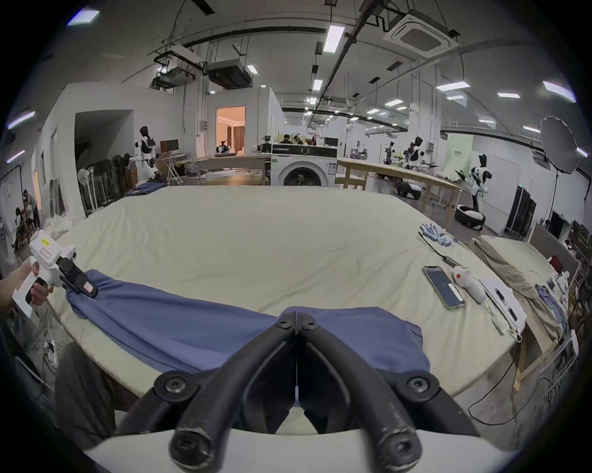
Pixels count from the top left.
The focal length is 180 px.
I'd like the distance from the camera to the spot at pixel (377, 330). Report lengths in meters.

About 0.223 m

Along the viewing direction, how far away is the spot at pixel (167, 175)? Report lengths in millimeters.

About 3643 mm

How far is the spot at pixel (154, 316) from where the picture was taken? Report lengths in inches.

About 8.2 in

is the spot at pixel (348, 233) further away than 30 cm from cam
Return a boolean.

True

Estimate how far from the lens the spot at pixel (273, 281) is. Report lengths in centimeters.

About 33.3 cm

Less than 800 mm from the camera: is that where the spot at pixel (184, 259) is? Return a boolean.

True

